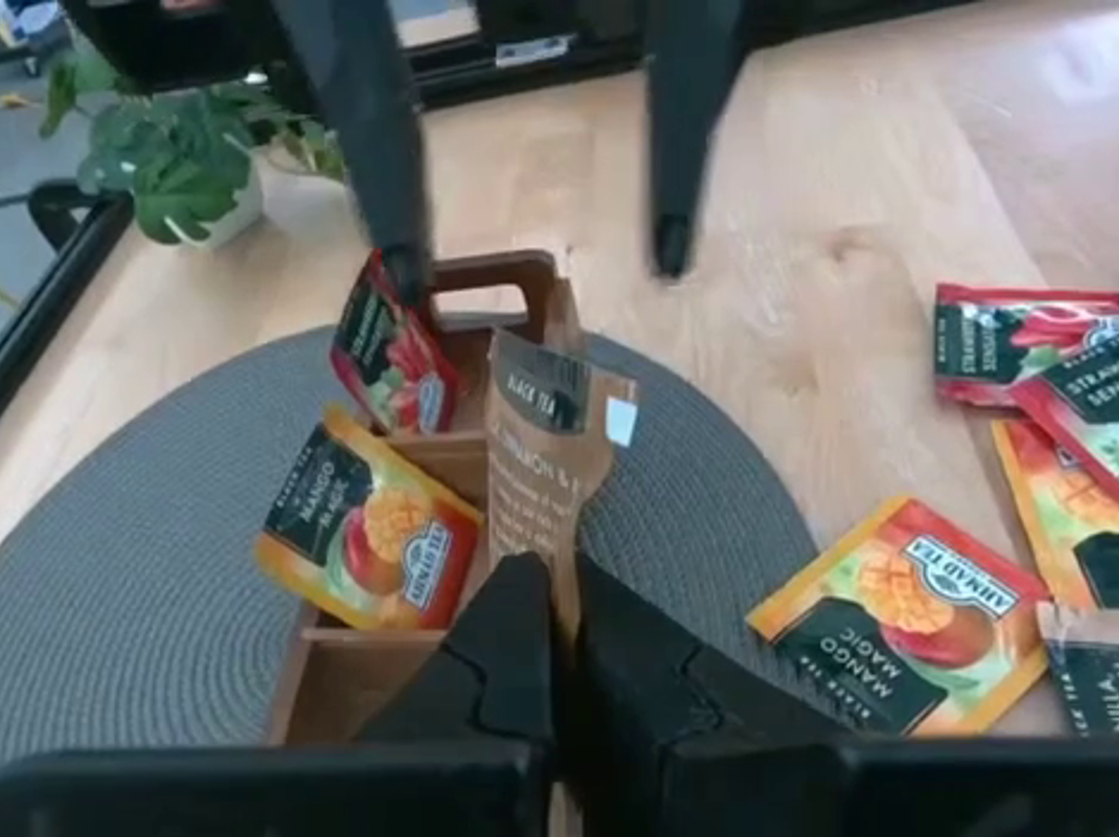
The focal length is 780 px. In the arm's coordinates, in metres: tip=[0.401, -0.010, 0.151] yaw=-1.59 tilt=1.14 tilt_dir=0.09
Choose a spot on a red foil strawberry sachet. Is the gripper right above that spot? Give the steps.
Red foil strawberry sachet: pixel (397, 373)
Spot straight below the gripper: (536, 574)
Offset right in the picture ≈ -0.059 m
Offset up in the picture ≈ 0.167 m
Picture right, in the arm's axes = (cos(yaw), sin(yaw)) = (cos(-1.59), sin(-1.59)) = (-0.019, -1.000)
Picture up, in the arm's axes = (-sin(yaw), cos(yaw)) = (1.000, -0.019)
Move = offset right * picture right + offset up * picture up = -0.059 * (-0.019, -1.000) + 0.167 * (1.000, -0.019) = (0.168, 0.056) m
New position = tip + move = (0.401, -0.010) + (0.168, 0.056) = (0.569, 0.046) m
Distance to move = sqrt(0.168^2 + 0.056^2) = 0.177 m
Lined up (within 0.02 m)? 0.177 >= 0.02, so no
